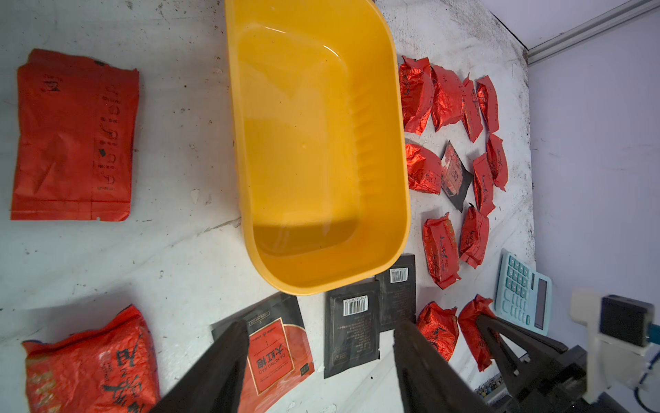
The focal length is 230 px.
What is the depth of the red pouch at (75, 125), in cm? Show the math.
Real size: about 10.3 cm
Opposite edges: (71, 219), (79, 56)
Size in the image = sqrt((79 - 71)^2 + (219 - 56)^2) = 163 px
Depth = focal length * real size / size in the image = 230 * 10.3 / 163 = 14.5 cm
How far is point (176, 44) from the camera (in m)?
0.192
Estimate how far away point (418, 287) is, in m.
0.338
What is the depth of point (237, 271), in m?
0.208
